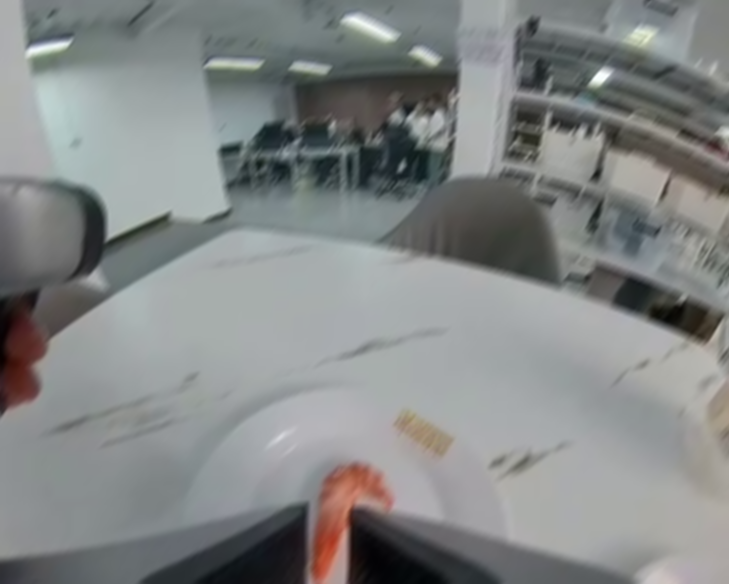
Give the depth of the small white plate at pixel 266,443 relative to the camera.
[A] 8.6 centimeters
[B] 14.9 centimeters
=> [B]
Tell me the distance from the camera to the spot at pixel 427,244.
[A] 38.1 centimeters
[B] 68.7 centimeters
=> [B]
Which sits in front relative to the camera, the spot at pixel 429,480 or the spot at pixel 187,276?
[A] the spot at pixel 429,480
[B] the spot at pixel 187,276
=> [A]
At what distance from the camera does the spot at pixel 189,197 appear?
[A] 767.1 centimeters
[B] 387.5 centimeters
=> [B]
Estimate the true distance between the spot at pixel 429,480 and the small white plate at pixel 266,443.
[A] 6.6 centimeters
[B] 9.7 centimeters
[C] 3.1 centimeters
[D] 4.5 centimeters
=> [B]
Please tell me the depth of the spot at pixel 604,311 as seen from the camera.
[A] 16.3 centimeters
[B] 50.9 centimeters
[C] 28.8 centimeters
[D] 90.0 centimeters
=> [C]
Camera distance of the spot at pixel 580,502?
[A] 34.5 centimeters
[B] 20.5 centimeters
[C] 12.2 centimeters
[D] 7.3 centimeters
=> [C]
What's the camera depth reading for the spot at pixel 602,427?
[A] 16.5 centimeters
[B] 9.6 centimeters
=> [A]
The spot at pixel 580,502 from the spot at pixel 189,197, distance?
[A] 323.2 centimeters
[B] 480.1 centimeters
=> [B]
